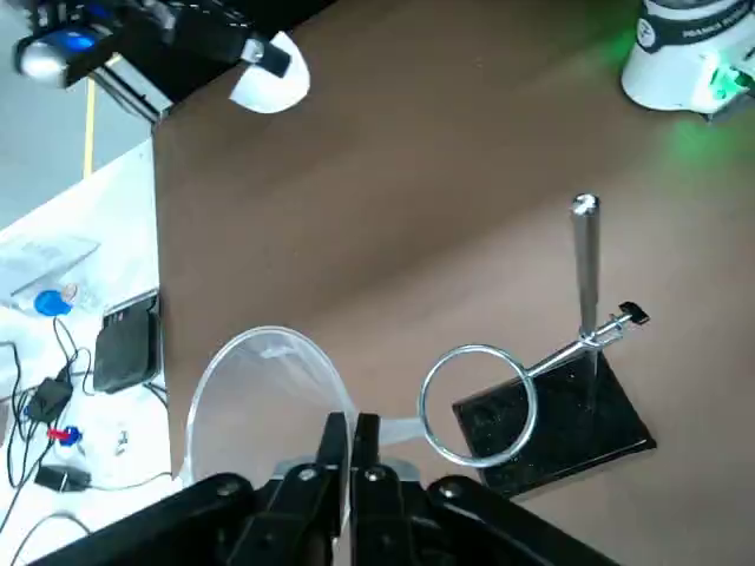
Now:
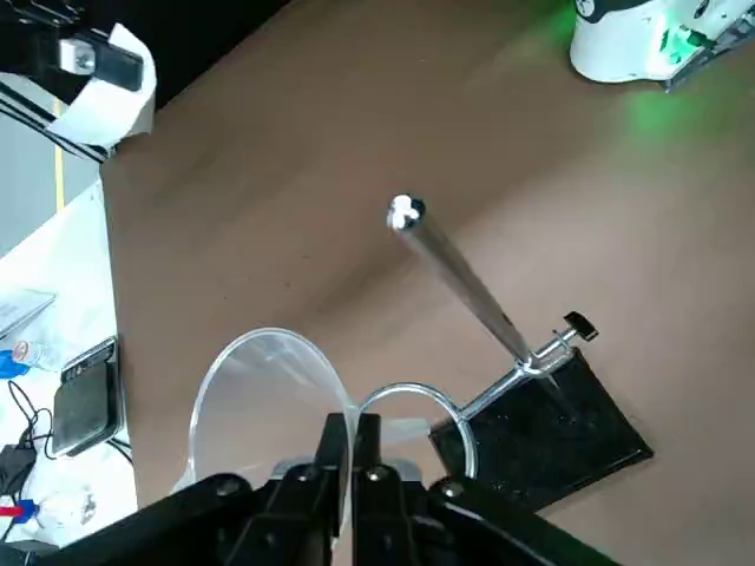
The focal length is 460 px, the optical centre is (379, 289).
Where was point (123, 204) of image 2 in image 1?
[172, 165]
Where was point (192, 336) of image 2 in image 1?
[234, 297]
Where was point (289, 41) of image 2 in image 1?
[350, 30]
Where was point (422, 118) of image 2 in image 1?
[475, 120]
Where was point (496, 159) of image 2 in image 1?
[541, 167]
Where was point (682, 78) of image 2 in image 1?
[724, 113]
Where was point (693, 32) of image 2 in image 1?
[741, 73]
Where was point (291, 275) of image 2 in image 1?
[335, 251]
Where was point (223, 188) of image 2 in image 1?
[274, 162]
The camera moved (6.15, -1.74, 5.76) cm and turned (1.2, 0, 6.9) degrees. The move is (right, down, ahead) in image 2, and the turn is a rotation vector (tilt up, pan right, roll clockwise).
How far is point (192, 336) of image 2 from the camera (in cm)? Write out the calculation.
Match in image 1: (234, 297)
Lens distortion: small
Corrected for the turn = (234, 297) rotated by (-1.2, 0, -6.9) degrees = (236, 324)
Shift in x = 236 - 192 = 44 px
Pixels from centre = 236 - 379 = -143 px
Depth = (focal length * move right - pixels from centre * move ahead) / shift = (460 * 6.15 - (-143) * 5.76) / 44 = (2829 - (-823.68)) / 44 = 3652.68 / 44 = 83.0 cm
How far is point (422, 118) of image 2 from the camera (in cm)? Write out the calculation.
Match in image 1: (475, 120)
Lens distortion: small
Corrected for the turn = (475, 120) rotated by (-1.2, 0, -6.9) degrees = (454, 121)
Shift in x = 454 - 422 = 32 px
Pixels from centre = 454 - 379 = 75 px
Depth = (focal length * move right - pixels from centre * move ahead) / shift = (460 * 6.15 - 75 * 5.76) / 32 = (2829 - 432) / 32 = 2397 / 32 = 74.9 cm
